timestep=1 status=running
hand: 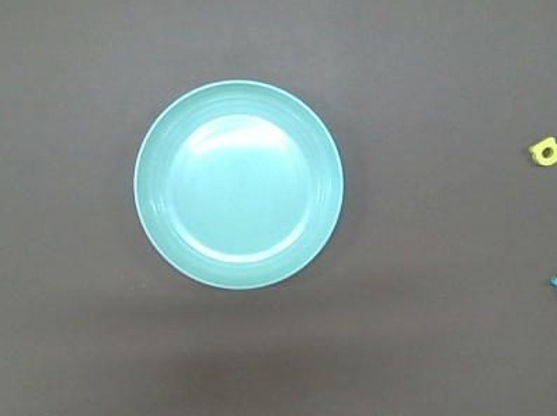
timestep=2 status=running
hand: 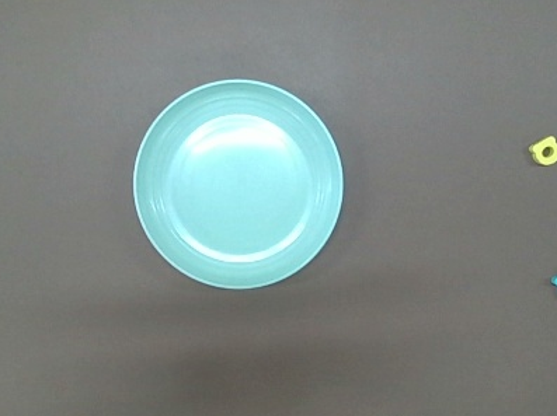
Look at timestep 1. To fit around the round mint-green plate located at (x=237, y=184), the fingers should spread 20 centimetres.
